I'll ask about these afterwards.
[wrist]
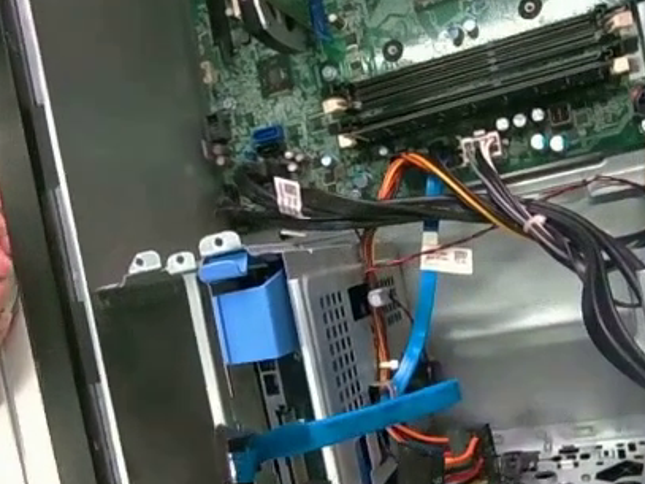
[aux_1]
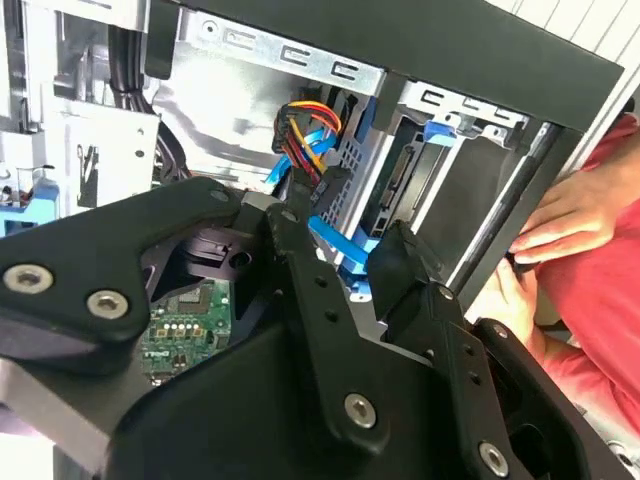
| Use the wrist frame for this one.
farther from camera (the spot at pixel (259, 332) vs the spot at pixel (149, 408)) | the spot at pixel (149, 408) |
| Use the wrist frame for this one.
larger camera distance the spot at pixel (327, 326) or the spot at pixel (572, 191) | the spot at pixel (572, 191) |
